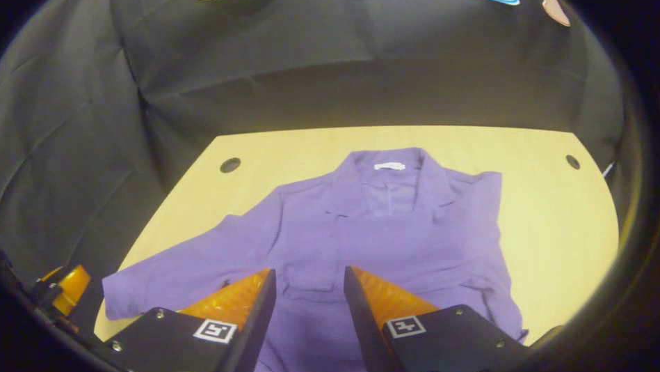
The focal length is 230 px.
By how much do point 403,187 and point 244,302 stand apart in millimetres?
325

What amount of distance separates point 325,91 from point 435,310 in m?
0.502

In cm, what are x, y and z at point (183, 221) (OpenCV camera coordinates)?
(-28.9, 8.6, 37.5)

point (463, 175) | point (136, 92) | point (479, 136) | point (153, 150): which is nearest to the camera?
point (463, 175)

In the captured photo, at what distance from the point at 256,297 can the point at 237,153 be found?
19.77 inches

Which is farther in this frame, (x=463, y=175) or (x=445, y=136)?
(x=445, y=136)

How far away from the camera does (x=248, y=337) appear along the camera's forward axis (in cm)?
6.6

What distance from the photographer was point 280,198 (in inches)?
14.85

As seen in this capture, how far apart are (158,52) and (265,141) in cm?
49.5

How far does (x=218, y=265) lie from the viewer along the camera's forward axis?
0.935 feet

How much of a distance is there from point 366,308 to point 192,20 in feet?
2.274

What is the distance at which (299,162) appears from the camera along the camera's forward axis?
0.466 meters

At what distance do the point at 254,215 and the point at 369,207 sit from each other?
0.188 meters

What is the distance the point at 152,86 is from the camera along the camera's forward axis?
51.8 centimetres

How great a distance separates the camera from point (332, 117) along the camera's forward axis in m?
0.527

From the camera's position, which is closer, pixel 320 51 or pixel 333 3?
pixel 333 3

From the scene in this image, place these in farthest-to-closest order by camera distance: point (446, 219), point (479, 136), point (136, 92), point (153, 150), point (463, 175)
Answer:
1. point (153, 150)
2. point (136, 92)
3. point (479, 136)
4. point (463, 175)
5. point (446, 219)

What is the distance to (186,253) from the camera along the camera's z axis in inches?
11.92

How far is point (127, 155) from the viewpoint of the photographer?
0.621 meters

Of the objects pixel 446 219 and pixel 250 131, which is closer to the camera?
pixel 446 219

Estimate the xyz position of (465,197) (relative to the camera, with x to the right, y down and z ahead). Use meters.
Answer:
(0.196, 0.022, 0.280)

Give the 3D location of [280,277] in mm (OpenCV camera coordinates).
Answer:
(-61, 136, 263)

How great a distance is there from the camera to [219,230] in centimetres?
33.9
